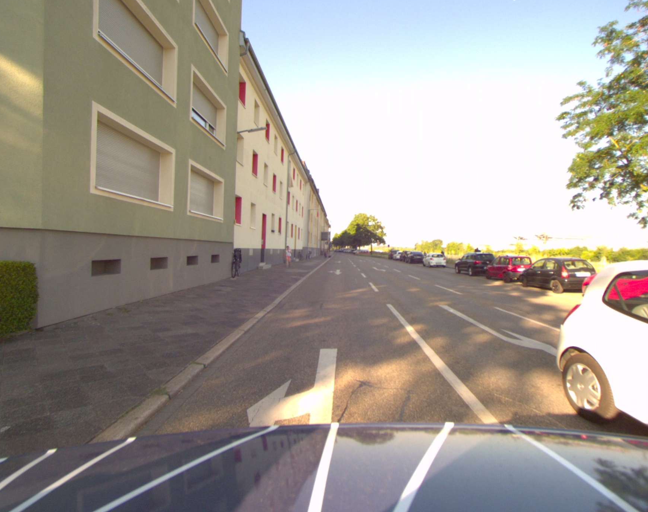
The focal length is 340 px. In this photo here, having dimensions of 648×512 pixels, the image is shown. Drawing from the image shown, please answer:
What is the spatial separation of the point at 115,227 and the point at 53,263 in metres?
1.63

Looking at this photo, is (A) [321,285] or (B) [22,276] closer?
(B) [22,276]

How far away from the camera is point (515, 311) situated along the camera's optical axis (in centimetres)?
950

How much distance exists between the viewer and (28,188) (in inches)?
210

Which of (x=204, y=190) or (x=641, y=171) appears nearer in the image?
(x=204, y=190)

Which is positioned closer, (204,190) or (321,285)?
(204,190)

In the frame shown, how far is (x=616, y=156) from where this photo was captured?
15625mm

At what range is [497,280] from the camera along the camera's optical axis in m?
20.6

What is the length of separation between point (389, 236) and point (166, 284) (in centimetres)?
6997

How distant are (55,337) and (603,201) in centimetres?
2420

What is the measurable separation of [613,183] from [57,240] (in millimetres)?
24585

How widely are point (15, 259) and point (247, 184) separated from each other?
13.2 meters

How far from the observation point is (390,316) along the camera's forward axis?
806cm

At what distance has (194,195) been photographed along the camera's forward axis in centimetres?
1185

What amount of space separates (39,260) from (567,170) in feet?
63.4

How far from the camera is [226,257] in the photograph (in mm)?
14406

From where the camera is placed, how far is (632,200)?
16.9 metres

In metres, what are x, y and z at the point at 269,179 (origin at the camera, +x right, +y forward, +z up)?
(-3.66, 23.13, 5.19)

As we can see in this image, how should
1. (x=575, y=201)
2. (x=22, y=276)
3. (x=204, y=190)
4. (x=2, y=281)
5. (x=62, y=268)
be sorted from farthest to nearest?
(x=575, y=201) > (x=204, y=190) > (x=62, y=268) > (x=22, y=276) > (x=2, y=281)

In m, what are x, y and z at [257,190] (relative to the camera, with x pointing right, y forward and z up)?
(-3.88, 20.10, 3.83)

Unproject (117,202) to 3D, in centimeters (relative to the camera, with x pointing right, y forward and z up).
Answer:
(-436, 731, 113)

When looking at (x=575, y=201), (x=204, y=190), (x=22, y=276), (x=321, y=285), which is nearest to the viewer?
(x=22, y=276)

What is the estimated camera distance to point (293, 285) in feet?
48.3
